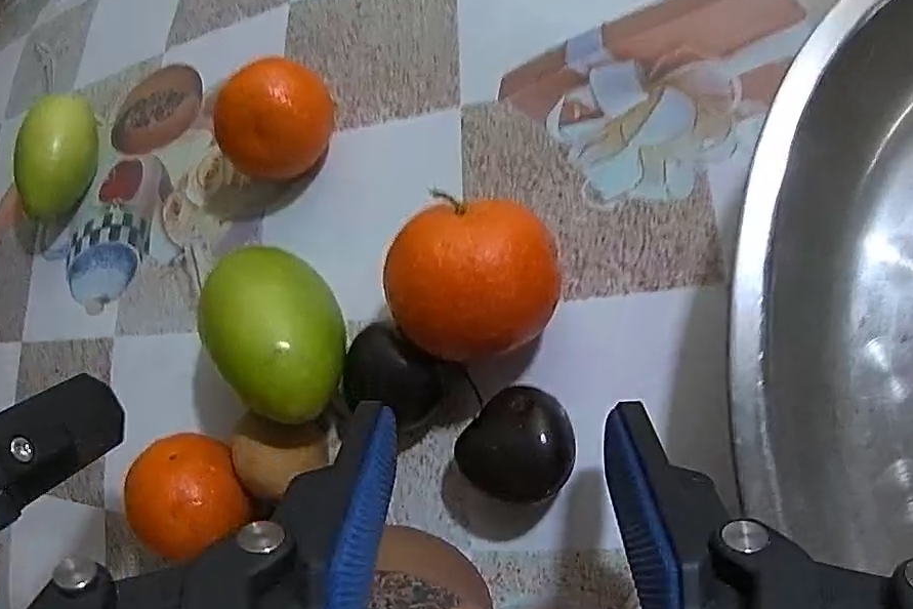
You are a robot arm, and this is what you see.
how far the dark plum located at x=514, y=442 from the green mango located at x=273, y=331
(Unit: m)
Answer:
0.059
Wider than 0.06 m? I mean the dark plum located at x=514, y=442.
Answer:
no
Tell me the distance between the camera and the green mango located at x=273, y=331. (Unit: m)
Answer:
0.134
